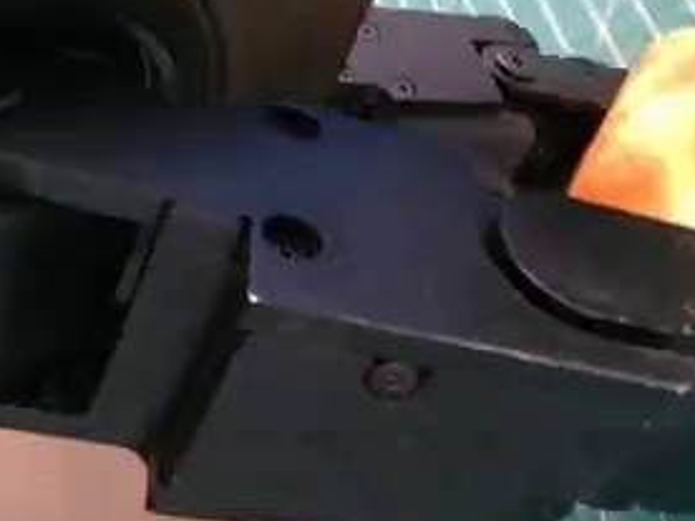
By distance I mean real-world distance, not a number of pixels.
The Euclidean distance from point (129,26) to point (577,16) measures 0.172 m.
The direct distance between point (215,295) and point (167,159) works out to 0.009 m.
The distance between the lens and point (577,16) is 0.220 m.
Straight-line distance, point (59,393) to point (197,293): 0.014 m.
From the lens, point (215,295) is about 0.064 m away.
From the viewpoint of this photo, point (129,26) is 0.067 m away.
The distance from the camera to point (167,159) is 0.063 m.
